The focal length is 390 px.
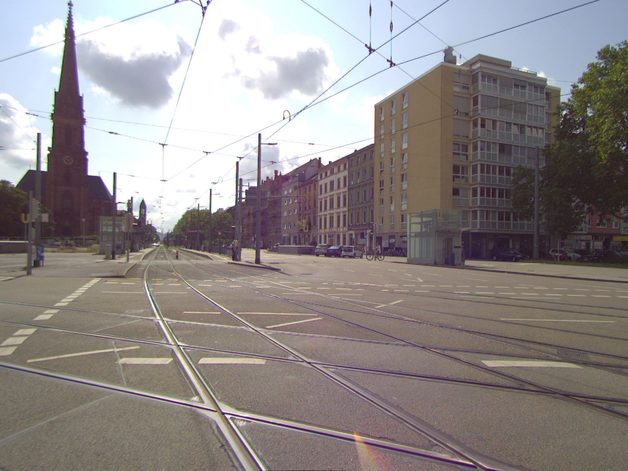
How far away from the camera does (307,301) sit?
9941mm

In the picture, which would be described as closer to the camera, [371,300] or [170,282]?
[371,300]

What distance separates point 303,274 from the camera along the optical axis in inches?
762

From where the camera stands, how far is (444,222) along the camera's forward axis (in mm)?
30997

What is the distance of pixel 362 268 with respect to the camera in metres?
22.4

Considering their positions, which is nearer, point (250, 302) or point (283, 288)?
point (250, 302)

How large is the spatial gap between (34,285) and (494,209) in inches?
1889

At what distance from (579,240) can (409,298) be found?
6264cm

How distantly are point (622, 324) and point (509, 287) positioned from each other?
618 cm

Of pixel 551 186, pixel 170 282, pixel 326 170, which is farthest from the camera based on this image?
pixel 326 170

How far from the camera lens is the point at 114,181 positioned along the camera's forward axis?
110 feet

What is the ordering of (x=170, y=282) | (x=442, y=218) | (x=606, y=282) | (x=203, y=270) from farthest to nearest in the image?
1. (x=442, y=218)
2. (x=203, y=270)
3. (x=606, y=282)
4. (x=170, y=282)

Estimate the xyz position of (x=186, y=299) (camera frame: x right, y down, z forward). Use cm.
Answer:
(-328, 158, 989)

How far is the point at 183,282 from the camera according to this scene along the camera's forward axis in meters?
14.2

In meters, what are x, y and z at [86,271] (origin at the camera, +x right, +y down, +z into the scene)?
(-10.59, 1.62, 17.87)

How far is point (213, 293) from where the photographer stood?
11.1 metres

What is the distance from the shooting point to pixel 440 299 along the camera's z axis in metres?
10.5

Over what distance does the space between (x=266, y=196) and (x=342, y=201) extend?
37.5 metres

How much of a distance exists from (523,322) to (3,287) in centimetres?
1419

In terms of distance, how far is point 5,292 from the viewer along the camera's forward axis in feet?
34.8

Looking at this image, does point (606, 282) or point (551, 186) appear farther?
point (551, 186)

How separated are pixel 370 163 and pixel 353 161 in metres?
6.12

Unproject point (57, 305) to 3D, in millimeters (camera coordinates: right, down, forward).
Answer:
(-5868, 1539, 8733)
